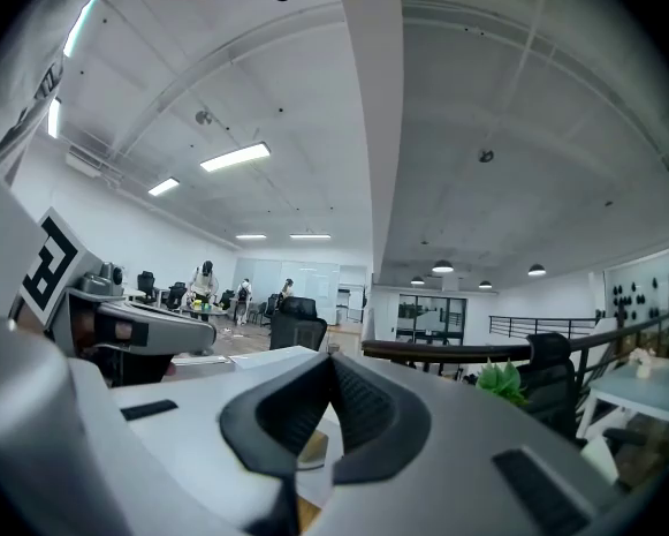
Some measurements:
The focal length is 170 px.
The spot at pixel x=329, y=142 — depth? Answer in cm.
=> roughly 248.0 centimetres
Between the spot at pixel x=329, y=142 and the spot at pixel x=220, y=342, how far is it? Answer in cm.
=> roughly 431.8 centimetres
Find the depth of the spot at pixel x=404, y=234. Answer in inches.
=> roughly 178.0 inches
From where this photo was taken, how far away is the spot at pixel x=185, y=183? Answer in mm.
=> roughly 3415 millimetres
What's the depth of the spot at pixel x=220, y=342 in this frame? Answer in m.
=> roughly 3.038 metres
